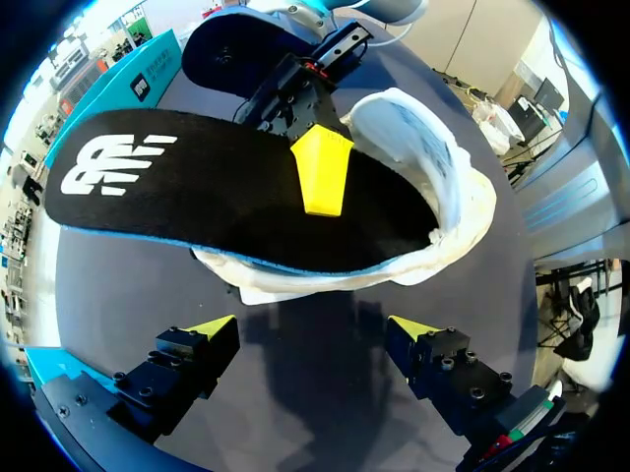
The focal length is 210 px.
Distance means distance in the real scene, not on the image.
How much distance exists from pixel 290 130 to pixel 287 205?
0.044 m

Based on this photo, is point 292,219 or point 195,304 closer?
point 292,219

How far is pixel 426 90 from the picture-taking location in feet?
0.925

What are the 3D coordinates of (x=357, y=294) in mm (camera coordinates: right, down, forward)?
(41, 50, 186)

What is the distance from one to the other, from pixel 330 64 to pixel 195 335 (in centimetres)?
15.8

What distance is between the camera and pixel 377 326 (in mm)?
178

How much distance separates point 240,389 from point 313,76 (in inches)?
10.37

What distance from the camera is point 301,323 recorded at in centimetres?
17.9

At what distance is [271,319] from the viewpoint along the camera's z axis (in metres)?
0.180

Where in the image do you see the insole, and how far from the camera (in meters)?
(197,187), 0.062 meters

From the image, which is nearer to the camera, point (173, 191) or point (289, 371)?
point (173, 191)

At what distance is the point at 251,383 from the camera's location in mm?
161

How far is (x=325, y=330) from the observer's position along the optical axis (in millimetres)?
177

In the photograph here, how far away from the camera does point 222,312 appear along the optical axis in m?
0.181

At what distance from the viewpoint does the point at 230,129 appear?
3.02 inches

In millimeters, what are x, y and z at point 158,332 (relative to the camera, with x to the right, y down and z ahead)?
(-175, 105, 170)

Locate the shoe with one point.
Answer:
[434, 197]

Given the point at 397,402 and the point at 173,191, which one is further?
the point at 397,402

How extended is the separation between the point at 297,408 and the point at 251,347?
0.258 ft
